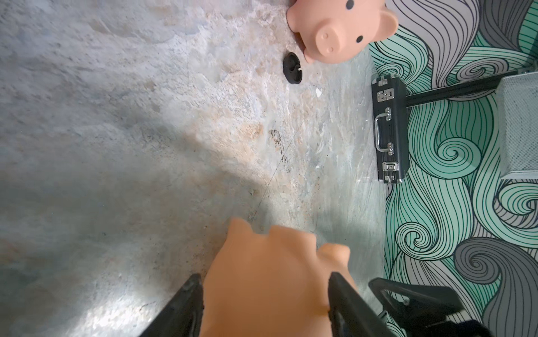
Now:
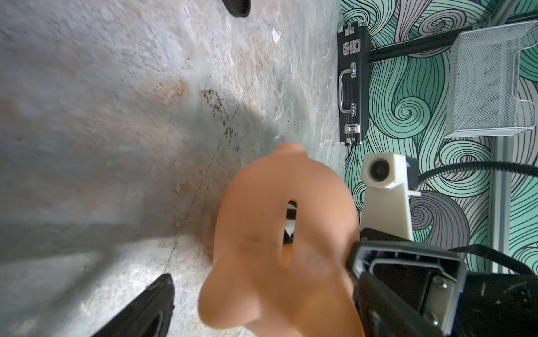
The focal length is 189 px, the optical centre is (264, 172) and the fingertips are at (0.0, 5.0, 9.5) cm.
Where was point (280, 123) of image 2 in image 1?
[320, 156]
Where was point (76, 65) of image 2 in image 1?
[217, 117]
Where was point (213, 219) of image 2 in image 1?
[271, 220]
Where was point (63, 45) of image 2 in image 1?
[214, 107]
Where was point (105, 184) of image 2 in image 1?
[219, 181]
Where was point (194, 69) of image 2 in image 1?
[267, 117]
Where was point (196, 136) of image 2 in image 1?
[264, 159]
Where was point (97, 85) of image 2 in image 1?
[223, 126]
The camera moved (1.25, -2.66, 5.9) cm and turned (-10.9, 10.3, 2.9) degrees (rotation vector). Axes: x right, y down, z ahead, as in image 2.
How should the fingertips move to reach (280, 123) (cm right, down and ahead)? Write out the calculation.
In image 1: (320, 156)
Lens distortion: small
Without the rotation = (320, 156) rotated by (10.9, -10.3, -2.9) degrees = (284, 118)
Shift in y = 118 - 123 = -5 px, too small to triangulate
Depth ≈ 25.2 cm
Right of the camera ≈ 2.1 cm
Down from the camera ≈ -6.0 cm
From the fingertips = (right, down, depth) - fingertips = (2.1, -6.0, 25.2) - (0.0, 5.0, 9.5) = (2.1, -11.0, 15.7) cm
If I closed now, would that point be between the fingertips? no
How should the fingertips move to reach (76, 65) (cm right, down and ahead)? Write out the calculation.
In image 1: (217, 117)
Lens distortion: small
Without the rotation = (217, 117) rotated by (10.9, -10.3, -2.9) degrees = (169, 73)
Shift in x = 169 - 76 = 93 px
Pixels from centre = 169 - 264 = -95 px
Depth = (focal length × move right - pixels from centre × move ahead) / shift = (189 × 1.25 - (-95) × 5.9) / 93 = (236.25 - (-560.5)) / 93 = 796.75 / 93 = 8.6 cm
Right of the camera ≈ -8.6 cm
Down from the camera ≈ -4.5 cm
From the fingertips = (right, down, depth) - fingertips = (-8.6, -4.5, 8.6) - (0.0, 5.0, 9.5) = (-8.6, -9.5, -0.9) cm
If I closed now, would that point be between the fingertips? no
